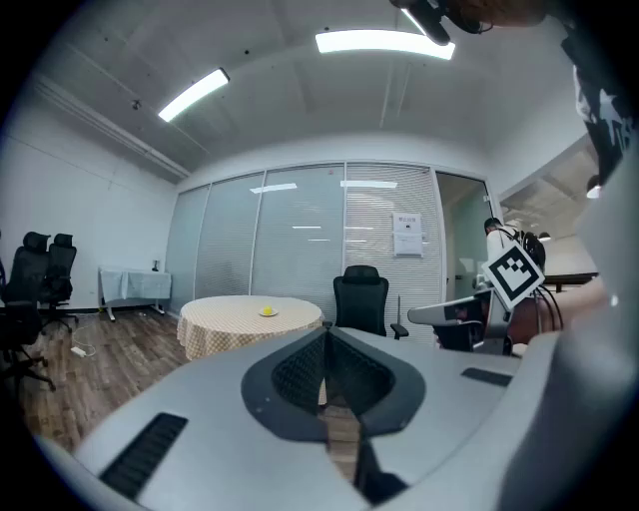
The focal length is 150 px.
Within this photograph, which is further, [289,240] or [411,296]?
[289,240]

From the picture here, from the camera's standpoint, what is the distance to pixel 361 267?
137.2 centimetres

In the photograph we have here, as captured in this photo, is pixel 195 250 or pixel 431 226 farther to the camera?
pixel 195 250

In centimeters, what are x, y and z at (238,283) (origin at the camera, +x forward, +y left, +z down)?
(173.0, 105.6, 36.6)

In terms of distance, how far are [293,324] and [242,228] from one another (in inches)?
61.71

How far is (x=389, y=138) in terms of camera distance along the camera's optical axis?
1.660 m

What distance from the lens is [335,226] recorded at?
5.341 ft

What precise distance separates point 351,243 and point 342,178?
813 millimetres

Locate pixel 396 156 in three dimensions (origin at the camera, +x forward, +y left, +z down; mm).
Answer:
(1618, -958, -1273)

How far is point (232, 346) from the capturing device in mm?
543

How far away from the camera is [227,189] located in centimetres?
197.1

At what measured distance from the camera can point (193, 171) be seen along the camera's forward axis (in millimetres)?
2187

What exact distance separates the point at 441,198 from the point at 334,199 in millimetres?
1396

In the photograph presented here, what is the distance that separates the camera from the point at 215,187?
2.027m

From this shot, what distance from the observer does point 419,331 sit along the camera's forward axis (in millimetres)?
1334

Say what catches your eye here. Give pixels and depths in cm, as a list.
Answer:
- checked cloth [250, 320]: 73.8 cm
- corn cob [267, 310]: 86.4 cm

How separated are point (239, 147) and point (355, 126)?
1917 millimetres

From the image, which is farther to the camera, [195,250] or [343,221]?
[195,250]
